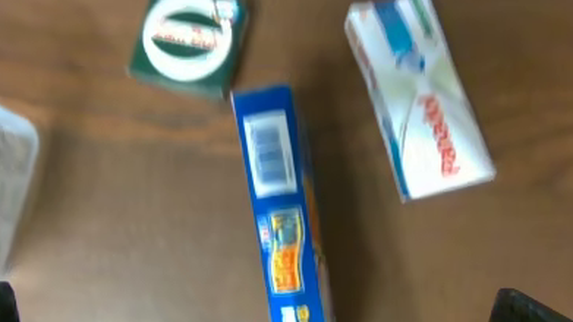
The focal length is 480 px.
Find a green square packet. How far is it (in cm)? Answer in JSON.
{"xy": [186, 35], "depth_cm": 30.3}
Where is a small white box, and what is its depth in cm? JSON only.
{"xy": [421, 95], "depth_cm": 27.6}
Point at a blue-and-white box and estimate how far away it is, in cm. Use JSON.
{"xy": [286, 240], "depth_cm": 20.1}
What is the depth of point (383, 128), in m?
0.291
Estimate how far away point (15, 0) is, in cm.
34.2
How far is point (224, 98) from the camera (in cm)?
31.5
